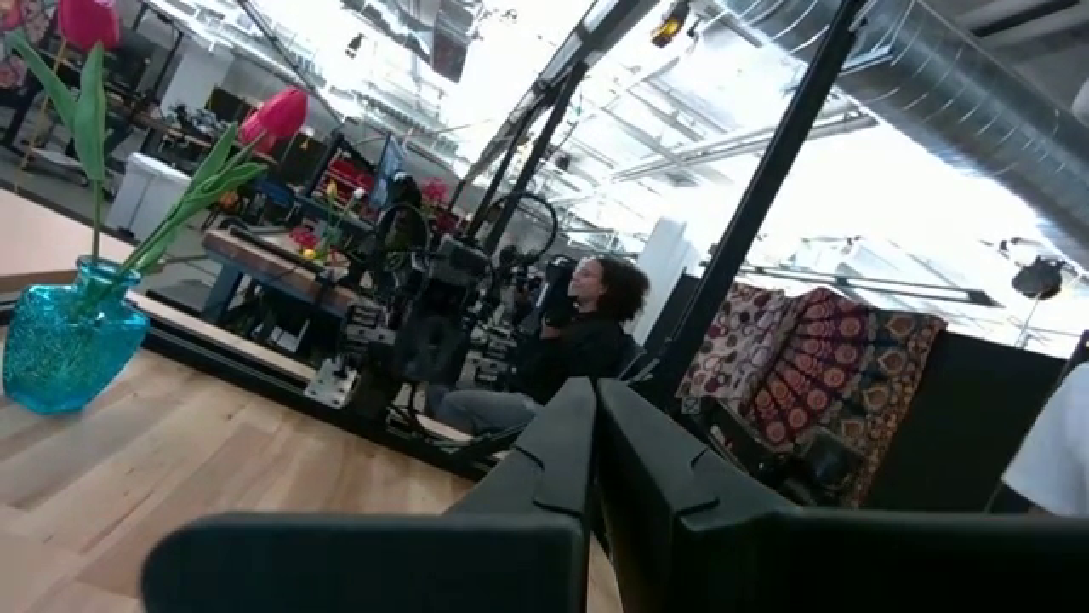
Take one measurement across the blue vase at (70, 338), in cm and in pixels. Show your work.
Actual size ≈ 13.4 cm
Endpoints: (34, 412), (109, 262)
Apparent size = sqrt((109 - 34)^2 + (412 - 262)^2) = 168 px
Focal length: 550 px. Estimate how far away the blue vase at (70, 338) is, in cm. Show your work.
Depth = focal length * actual size / apparent size = 550 * 13.4 / 168 = 43.9 cm
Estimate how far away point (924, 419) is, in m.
2.141
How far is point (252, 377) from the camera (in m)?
0.677
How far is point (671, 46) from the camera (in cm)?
338.4
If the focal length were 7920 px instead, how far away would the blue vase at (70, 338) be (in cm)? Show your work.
Depth = focal length * actual size / apparent size = 7920 * 13.4 / 168 = 631.7 cm
